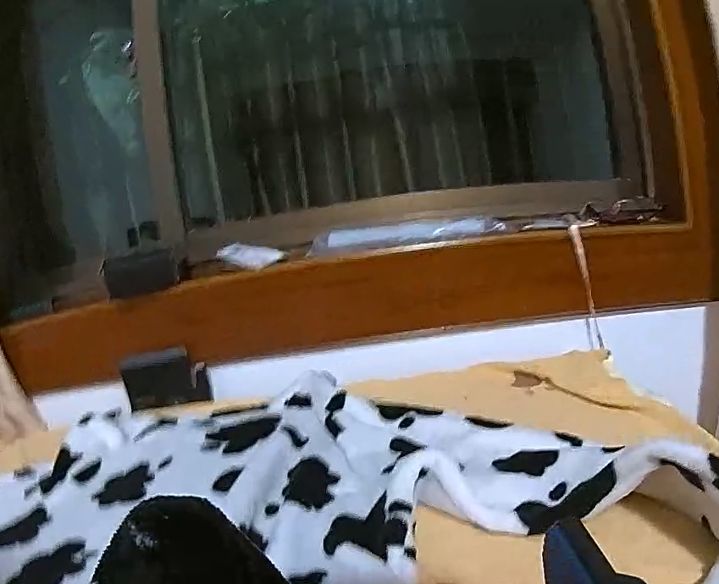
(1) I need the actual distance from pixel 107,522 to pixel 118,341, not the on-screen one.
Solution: 352mm
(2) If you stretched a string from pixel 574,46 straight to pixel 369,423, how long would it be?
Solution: 665mm
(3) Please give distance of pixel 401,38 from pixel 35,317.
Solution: 684mm
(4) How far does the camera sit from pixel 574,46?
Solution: 716mm
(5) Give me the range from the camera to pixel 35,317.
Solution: 675mm
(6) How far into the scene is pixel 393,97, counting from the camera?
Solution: 745mm
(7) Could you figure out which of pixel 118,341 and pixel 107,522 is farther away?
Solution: pixel 118,341
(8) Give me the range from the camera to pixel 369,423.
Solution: 456mm
